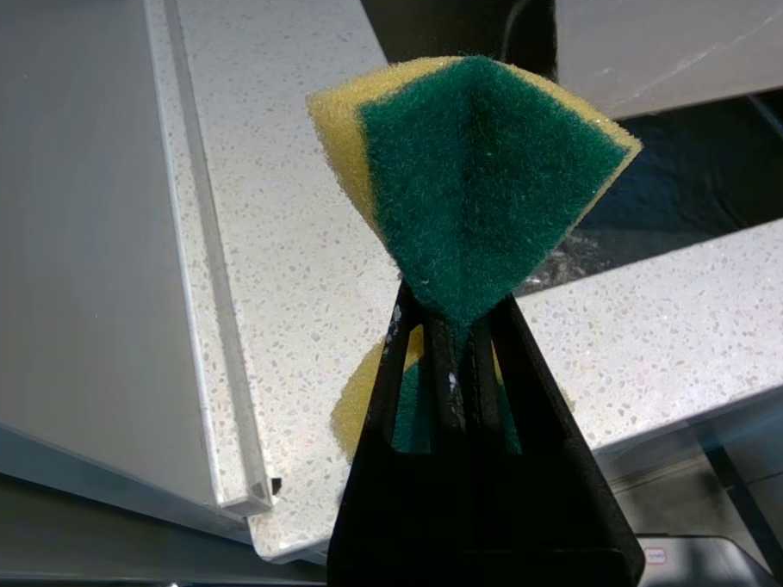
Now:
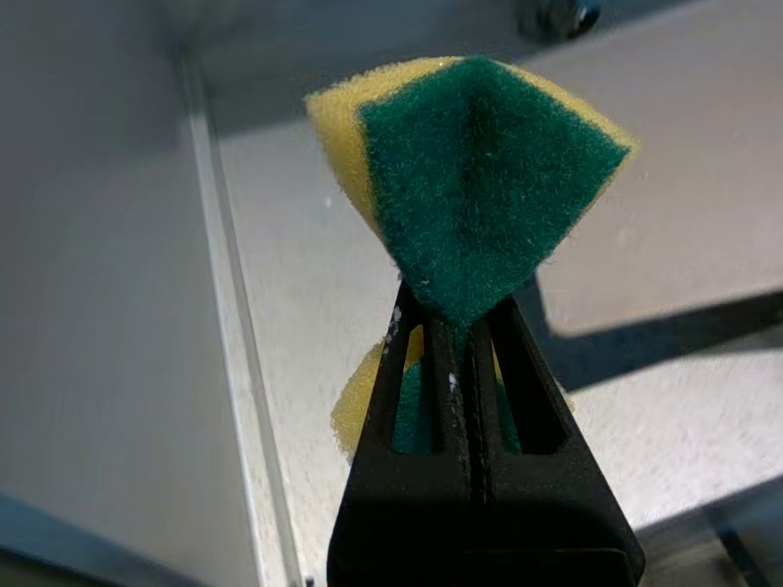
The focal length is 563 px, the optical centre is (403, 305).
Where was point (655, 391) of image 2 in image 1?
[684, 274]
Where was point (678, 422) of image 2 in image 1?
[709, 309]
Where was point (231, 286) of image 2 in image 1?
[184, 144]
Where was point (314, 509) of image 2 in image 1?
[284, 403]
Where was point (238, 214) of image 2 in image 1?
[197, 72]
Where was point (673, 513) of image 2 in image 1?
[699, 410]
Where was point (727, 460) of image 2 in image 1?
[764, 352]
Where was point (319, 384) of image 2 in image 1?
[291, 263]
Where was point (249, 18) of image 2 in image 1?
out of view
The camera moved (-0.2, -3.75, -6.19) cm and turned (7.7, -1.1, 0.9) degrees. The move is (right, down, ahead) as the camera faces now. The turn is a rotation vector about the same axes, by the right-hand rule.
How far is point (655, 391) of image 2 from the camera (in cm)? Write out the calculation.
In image 1: (684, 274)
Lens distortion: small
Corrected for the turn = (684, 274) rotated by (-7.7, 1.1, -0.9) degrees = (698, 345)
Disparity in y = 345 - 391 = -46 px
Pixels from centre = 345 - 305 = 40 px
Depth = (focal length · move down - pixels from centre · move ahead) / disparity = (563 · (-3.75) - 40 · (-6.19)) / (-46) = (-2111.25 - (-247.6)) / (-46) = -1863.65 / (-46) = 40.5 cm
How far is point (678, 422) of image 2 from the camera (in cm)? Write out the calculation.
In image 1: (709, 309)
Lens distortion: small
Corrected for the turn = (709, 309) rotated by (-7.7, 1.1, -0.9) degrees = (727, 381)
Disparity in x = 727 - 678 = 49 px
Pixels from centre = 727 - 403 = 324 px
Depth = (focal length · move right - pixels from centre · move ahead) / disparity = (563 · (-0.2) - 324 · (-6.19)) / 49 = (-112.6 - (-2005.56)) / 49 = 1892.96 / 49 = 38.6 cm
